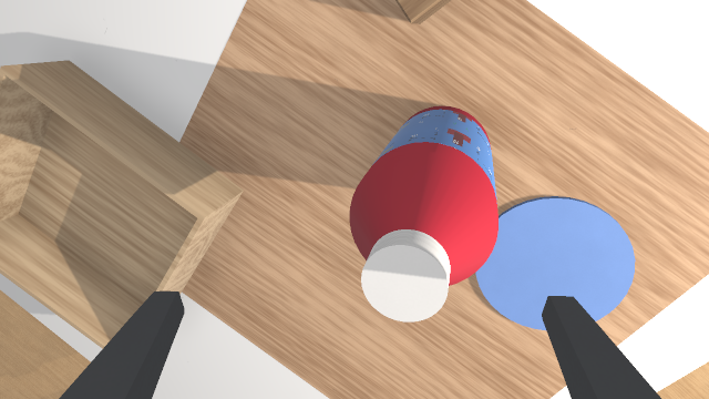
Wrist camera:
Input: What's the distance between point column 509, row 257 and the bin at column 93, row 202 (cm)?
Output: It's about 35 cm.
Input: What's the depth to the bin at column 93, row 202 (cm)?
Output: Estimated at 41 cm.
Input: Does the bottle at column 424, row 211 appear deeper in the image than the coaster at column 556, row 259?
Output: no
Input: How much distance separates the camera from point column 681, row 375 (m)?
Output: Its depth is about 0.33 m.
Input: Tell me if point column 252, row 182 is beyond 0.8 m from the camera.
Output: no
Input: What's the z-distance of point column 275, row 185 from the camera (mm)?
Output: Roughly 359 mm.
